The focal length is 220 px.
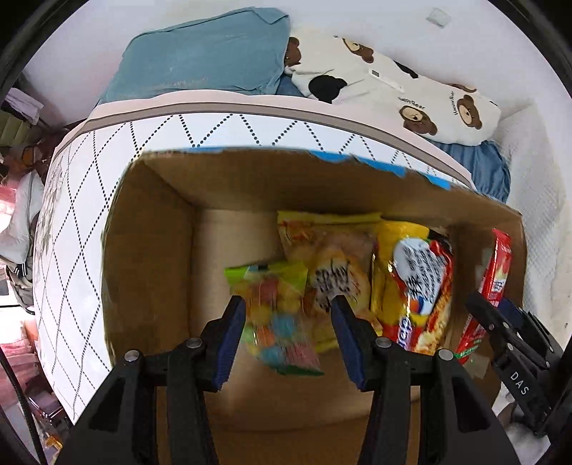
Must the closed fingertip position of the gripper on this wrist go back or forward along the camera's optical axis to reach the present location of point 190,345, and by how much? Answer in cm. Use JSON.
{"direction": "back", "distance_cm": 5.8}

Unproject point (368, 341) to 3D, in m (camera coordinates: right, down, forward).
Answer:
(0.033, 0.039, 0.078)

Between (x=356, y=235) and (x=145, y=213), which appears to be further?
(x=356, y=235)

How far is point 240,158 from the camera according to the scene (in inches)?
3.25

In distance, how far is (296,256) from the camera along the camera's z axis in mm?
151

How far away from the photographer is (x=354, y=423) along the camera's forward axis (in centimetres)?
17.0

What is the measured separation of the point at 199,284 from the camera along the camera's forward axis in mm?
164

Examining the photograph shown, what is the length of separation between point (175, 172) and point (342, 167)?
3.02 inches

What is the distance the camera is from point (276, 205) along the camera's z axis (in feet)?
0.49

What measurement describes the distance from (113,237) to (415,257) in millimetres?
214

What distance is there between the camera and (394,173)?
0.283 ft

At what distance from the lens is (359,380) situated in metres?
0.07

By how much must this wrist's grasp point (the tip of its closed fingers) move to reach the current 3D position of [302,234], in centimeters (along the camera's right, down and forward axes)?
(1.1, -4.2, 2.3)

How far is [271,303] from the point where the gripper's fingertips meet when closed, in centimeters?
1.5

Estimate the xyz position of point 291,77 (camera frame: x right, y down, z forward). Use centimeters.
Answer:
(1.6, -50.3, 52.5)

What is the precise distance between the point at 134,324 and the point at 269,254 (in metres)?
0.11

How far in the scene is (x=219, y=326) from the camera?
87mm

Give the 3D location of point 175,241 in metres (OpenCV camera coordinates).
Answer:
(-0.074, -0.002, 0.133)

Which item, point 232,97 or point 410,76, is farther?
point 410,76

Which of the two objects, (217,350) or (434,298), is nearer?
(217,350)

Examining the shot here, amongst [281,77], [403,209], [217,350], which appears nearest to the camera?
[217,350]

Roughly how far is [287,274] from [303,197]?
49 millimetres

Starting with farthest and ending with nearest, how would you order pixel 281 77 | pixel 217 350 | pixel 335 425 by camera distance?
pixel 281 77, pixel 335 425, pixel 217 350

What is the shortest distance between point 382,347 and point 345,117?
0.764 ft

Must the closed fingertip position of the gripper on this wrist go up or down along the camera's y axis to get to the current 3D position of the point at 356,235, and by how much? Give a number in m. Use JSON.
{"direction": "up", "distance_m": 0.042}

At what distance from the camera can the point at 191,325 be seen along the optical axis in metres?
0.16

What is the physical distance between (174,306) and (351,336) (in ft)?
0.38
